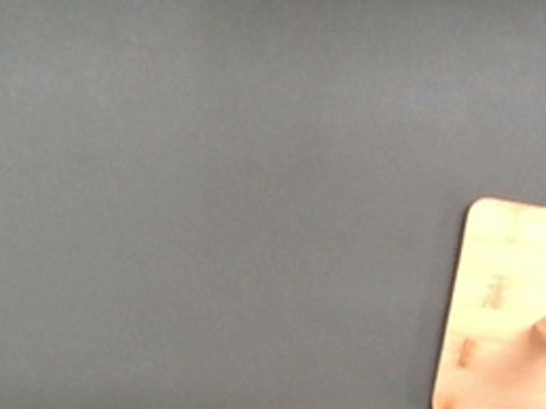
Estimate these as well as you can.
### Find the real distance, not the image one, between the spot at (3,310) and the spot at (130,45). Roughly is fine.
about 21 cm

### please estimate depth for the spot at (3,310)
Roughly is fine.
about 60 cm

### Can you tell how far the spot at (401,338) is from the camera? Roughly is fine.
about 57 cm

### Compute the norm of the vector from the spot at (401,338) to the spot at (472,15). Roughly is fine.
about 22 cm

